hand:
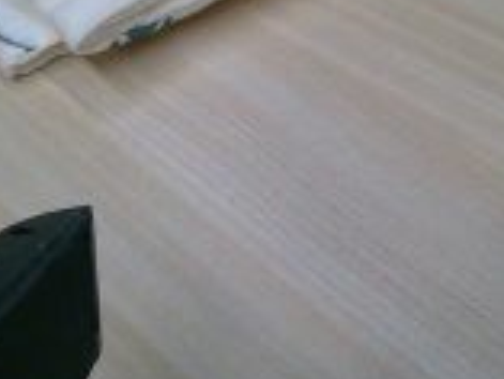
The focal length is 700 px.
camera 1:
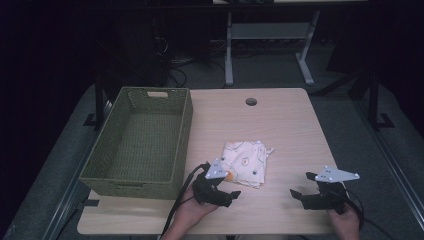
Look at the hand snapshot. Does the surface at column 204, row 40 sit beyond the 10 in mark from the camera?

nope

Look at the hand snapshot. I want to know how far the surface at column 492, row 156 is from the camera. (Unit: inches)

Looking through the camera, the surface at column 492, row 156 is about 6.2 in away.

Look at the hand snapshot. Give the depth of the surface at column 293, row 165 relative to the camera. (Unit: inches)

In camera coordinates, the surface at column 293, row 165 has a depth of 6.3 in.

